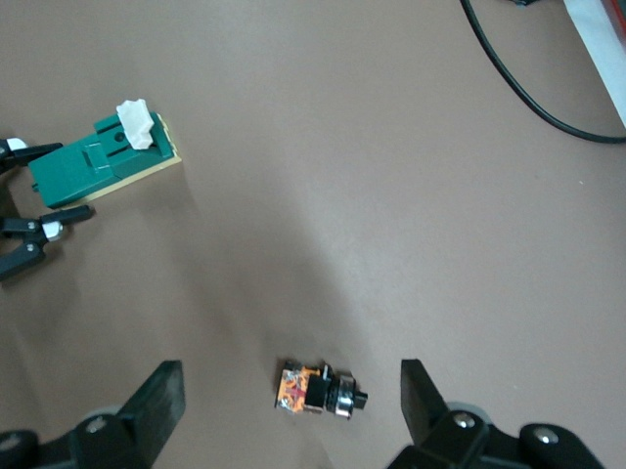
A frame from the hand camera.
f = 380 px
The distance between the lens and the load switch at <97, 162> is 0.328m.
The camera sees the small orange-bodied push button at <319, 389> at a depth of 0.320m.
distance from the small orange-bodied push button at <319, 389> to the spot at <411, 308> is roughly 0.111m
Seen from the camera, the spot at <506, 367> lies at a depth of 0.350m.
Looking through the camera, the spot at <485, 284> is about 0.354m away.
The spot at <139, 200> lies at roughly 0.357m from the camera.
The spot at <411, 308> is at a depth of 0.353m.
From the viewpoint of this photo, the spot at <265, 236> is 0.355m away.
